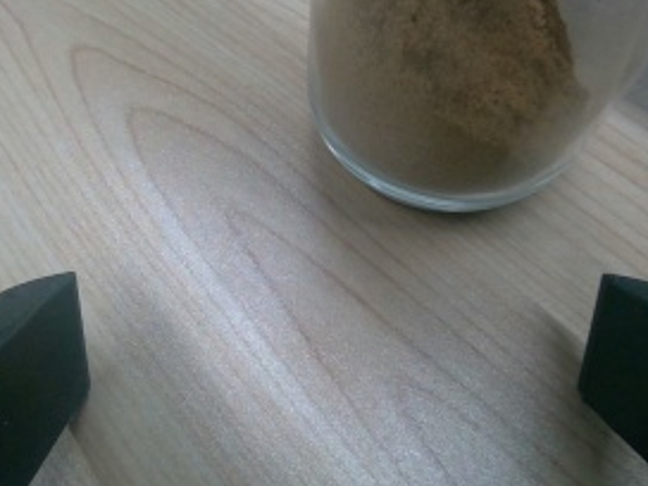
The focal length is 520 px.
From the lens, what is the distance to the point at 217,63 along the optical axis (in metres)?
0.13

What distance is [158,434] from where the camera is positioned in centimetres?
8.8

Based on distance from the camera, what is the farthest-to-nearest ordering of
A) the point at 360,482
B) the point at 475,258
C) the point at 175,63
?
the point at 175,63, the point at 475,258, the point at 360,482

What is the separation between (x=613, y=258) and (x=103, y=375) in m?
0.10

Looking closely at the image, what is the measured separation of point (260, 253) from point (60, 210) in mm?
45

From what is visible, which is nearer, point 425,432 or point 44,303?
point 44,303

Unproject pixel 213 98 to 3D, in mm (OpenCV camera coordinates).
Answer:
(-27, -35, 127)

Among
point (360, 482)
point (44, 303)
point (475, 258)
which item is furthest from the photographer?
point (475, 258)

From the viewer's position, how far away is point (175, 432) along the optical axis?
88 millimetres

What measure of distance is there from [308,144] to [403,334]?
0.160ft

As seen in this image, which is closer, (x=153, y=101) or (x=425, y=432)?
(x=425, y=432)

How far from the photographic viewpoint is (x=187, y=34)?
0.452 ft

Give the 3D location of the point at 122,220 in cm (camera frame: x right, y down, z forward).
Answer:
(-4.3, -0.5, 10.8)

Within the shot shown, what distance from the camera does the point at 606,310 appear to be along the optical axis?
3.17 inches

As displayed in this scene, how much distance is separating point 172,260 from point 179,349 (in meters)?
0.02

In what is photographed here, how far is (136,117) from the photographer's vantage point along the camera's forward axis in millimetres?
122

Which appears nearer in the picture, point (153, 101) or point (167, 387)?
point (167, 387)

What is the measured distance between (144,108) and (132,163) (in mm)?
17

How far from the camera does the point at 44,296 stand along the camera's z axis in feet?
0.21

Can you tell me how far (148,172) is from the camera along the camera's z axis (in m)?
0.11

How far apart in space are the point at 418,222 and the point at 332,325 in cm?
2.9

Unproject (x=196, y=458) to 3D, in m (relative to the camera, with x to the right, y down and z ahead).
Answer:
(-0.022, 0.037, 0.086)

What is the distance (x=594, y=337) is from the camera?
3.30 inches
